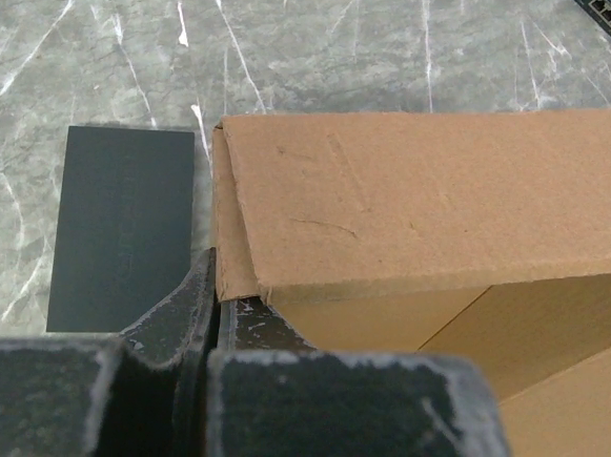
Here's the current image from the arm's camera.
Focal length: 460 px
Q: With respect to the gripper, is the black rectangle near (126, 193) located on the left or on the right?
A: Left.
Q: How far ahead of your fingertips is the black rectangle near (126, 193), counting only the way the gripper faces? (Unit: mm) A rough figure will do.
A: 147 mm.
